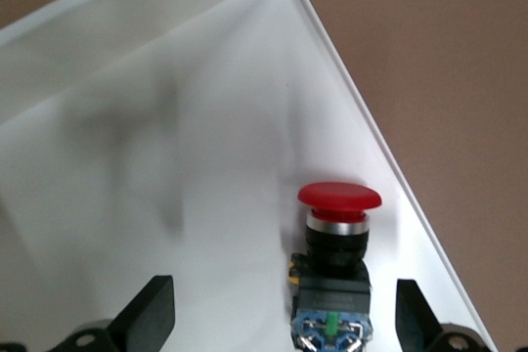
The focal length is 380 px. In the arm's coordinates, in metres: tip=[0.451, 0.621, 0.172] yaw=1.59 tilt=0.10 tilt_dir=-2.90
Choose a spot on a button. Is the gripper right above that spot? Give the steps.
Button: at (334, 277)
Where the gripper would land: (289, 282)
Error right in the image ≈ 0.020 m
Error up in the image ≈ 0.004 m
Image right, in the arm's axes = (cos(yaw), sin(yaw)) = (cos(1.59), sin(1.59)) = (-0.019, 1.000)
Image up, in the arm's axes = (-sin(yaw), cos(yaw)) = (-1.000, -0.019)
Move = error right * image right + error up * image up = 0.020 * (-0.019, 1.000) + 0.004 * (-1.000, -0.019) = (-0.004, 0.020) m
Goal = tip + move = (0.451, 0.621) + (-0.004, 0.020) = (0.447, 0.641) m
Length of the move = sqrt((-0.004)^2 + 0.020^2) = 0.02040 m
Lined up (within 0.02 m)? 0.02040 >= 0.02, so no
